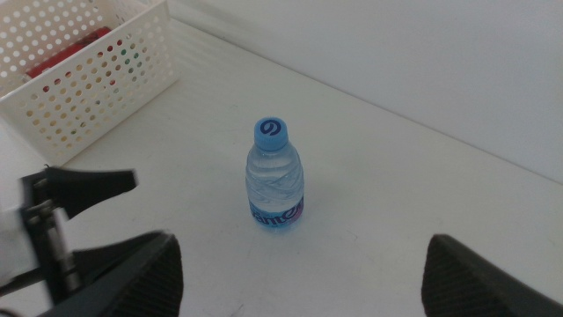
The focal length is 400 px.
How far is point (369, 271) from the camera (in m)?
0.466
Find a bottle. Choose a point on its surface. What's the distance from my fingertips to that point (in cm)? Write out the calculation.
Where the fingertips would meet: pixel (303, 264), depth ≈ 11.9 cm
Bottle: pixel (274, 168), depth ≈ 39.8 cm
Ahead = object depth − fingertip depth = 39.8 − 11.9 = 27.9 cm
Right of the fingertips ≈ -1.3 cm
Down from the fingertips ≈ -2.1 cm
Total distance = √(ahead² + right² + down²) = √(27.9² + (-1.3)² + (-2.1)²) = 28.0 cm
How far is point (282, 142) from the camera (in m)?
0.381
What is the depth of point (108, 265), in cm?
29.0
